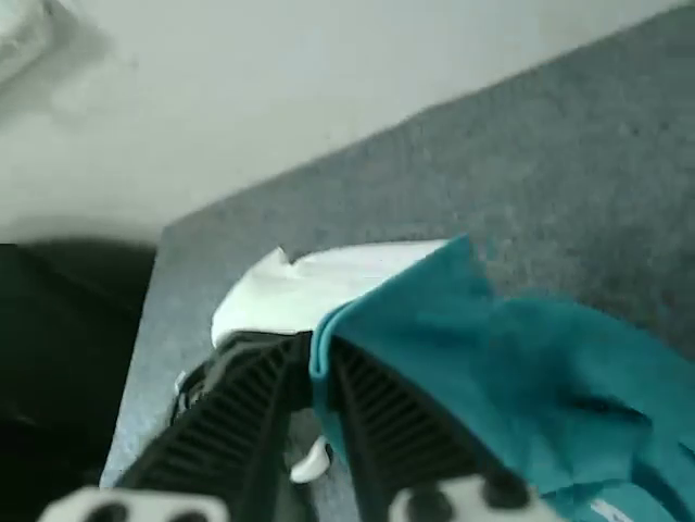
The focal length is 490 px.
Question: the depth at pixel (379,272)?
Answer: Somewhere near 38.4 cm.

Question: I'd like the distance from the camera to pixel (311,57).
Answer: 46.0 cm or so.

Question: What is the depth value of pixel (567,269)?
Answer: Estimated at 34.2 cm.

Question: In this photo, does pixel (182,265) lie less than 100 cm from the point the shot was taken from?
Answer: Yep

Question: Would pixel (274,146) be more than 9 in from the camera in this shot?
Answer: Yep

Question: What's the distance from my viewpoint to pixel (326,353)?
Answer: Its depth is about 12.5 cm.

